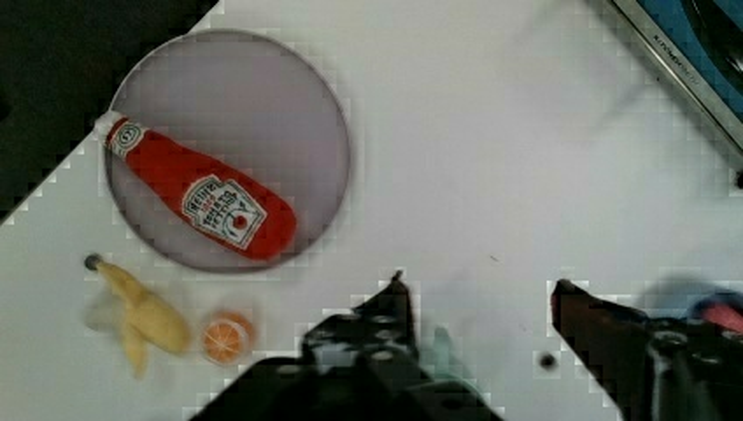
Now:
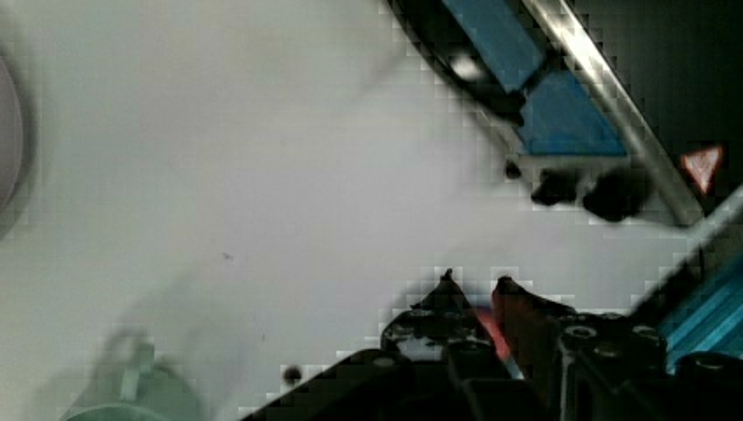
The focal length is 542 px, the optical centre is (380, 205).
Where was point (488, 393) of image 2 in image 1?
on the gripper
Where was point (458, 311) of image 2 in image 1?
on the gripper
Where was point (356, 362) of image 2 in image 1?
on the gripper
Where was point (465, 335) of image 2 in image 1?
on the gripper
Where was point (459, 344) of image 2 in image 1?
on the gripper
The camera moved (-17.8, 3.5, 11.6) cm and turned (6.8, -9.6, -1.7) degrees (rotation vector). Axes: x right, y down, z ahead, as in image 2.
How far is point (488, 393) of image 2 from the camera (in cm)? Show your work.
In image 1: it moves with the camera, so can't triangulate
Depth by eye ≈ 8.4 cm
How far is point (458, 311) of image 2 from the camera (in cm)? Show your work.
In image 1: it moves with the camera, so can't triangulate
Depth by eye ≈ 14.0 cm
